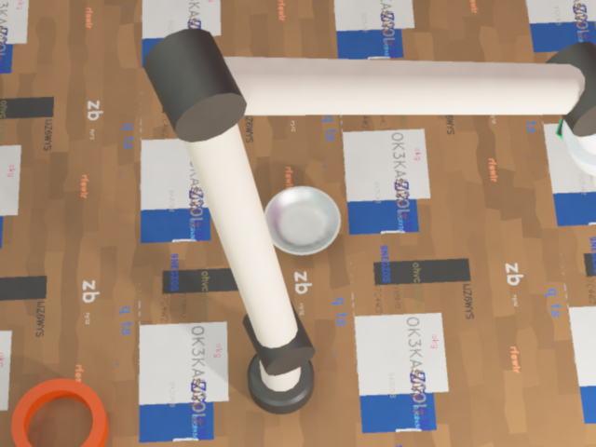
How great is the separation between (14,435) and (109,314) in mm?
182

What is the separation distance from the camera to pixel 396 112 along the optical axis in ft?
3.86

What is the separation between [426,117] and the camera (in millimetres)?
1839

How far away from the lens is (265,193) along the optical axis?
1.79m

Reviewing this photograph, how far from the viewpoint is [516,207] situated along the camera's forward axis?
70.10 inches

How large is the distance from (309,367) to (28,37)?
0.59 m

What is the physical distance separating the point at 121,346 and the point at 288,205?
0.26m

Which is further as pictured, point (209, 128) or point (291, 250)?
point (291, 250)

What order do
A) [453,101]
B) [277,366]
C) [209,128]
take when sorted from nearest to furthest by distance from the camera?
[209,128] < [453,101] < [277,366]

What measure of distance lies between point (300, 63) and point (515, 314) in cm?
68.5

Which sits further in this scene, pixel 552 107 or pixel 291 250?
pixel 291 250

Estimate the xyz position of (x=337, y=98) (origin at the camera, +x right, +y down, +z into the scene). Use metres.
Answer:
(0.030, -0.095, 1.131)

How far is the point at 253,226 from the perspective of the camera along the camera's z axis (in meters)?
1.27

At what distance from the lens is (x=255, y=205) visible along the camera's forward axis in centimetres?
125.1

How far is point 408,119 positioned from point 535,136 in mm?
157

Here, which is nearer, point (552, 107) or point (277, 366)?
point (552, 107)

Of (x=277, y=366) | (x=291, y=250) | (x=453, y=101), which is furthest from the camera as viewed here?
(x=291, y=250)

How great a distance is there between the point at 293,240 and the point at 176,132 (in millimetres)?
698

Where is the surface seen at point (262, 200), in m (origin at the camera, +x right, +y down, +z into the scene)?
(-0.043, -0.027, 1.788)

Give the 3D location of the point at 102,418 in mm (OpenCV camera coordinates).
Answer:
(-214, 214, 1637)

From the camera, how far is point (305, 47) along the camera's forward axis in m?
1.89

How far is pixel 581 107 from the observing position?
4.144ft

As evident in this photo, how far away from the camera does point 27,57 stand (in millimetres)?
1885
